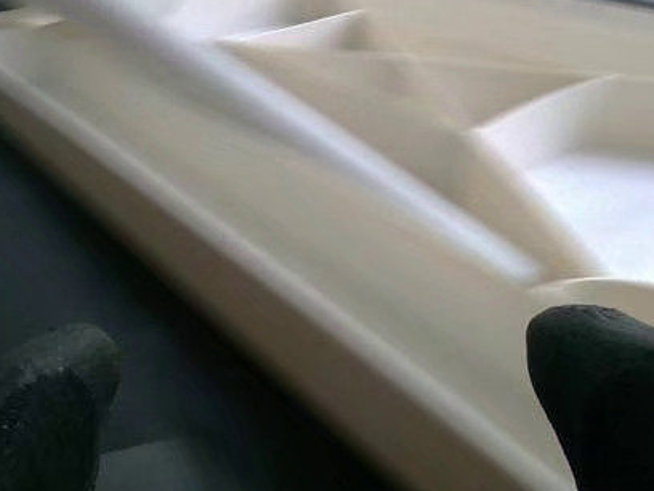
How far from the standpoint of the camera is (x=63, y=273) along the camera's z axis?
0.245m

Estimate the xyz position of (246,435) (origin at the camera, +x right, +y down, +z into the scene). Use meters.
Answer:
(-0.023, 0.055, 0.184)

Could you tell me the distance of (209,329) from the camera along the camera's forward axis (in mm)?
219

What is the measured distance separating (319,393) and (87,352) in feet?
0.360

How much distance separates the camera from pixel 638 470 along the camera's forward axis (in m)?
0.075

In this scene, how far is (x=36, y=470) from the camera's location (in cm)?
6.8

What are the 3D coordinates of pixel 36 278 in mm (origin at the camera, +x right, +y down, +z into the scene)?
(-111, 13, 242)

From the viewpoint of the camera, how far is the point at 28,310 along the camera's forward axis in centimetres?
22.8

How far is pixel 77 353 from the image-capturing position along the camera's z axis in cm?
8.5

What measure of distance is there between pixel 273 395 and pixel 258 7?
0.337 m

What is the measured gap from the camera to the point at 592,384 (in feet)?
0.277

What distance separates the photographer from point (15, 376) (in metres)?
0.074

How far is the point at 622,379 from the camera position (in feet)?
0.256

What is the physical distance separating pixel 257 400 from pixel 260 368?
0.013 meters

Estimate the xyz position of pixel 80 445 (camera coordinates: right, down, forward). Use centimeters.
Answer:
(-3.1, 2.5, 8.0)
